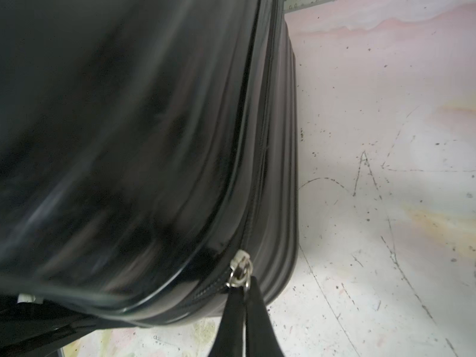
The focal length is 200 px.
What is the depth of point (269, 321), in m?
0.07
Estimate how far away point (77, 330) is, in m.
0.17
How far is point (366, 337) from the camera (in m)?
0.16
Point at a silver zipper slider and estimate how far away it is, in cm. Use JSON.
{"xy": [240, 263], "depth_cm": 9.4}
